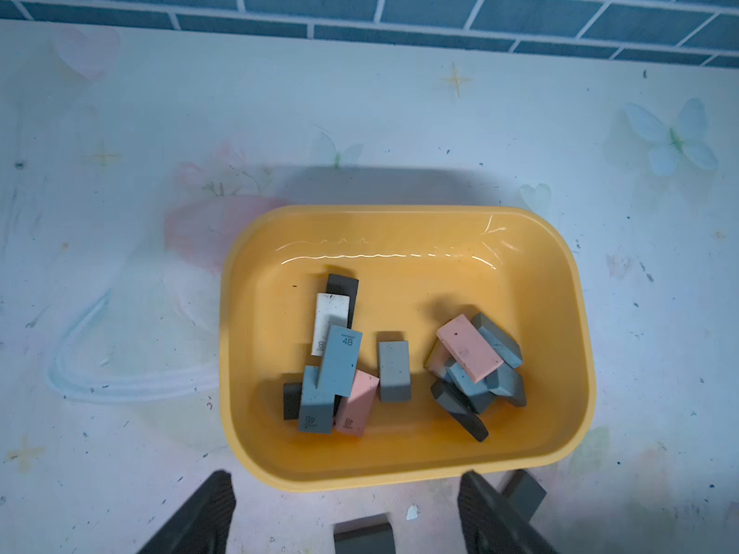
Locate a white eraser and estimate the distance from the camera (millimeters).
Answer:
(330, 321), 229 millimeters

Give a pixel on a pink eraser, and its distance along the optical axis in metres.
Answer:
(469, 355), 0.231 metres

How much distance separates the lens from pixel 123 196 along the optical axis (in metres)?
0.241

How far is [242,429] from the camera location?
18.1cm

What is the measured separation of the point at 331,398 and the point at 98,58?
0.331 m

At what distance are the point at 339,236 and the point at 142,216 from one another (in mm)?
160

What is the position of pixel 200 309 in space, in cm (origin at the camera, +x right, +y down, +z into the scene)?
(-13.3, 2.5, 23.6)

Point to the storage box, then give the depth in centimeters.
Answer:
[580,335], 22.4 centimeters

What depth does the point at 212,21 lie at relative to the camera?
27.5 cm

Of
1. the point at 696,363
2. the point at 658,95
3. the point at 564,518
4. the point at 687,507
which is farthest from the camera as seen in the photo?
the point at 658,95

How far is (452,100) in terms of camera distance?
319 mm

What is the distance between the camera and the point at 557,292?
241 millimetres

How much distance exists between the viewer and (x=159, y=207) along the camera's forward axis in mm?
245

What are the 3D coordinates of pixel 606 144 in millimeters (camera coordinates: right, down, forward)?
(244, -128, 346)

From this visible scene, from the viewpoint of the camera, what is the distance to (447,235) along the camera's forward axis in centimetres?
25.3

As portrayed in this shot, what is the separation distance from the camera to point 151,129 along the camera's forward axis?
0.255 meters

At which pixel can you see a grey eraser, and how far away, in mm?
[393, 372], 244 mm

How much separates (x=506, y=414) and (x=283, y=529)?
0.629ft

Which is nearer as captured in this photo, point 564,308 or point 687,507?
point 564,308

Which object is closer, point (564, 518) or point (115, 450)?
point (115, 450)

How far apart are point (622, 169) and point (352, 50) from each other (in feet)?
0.974
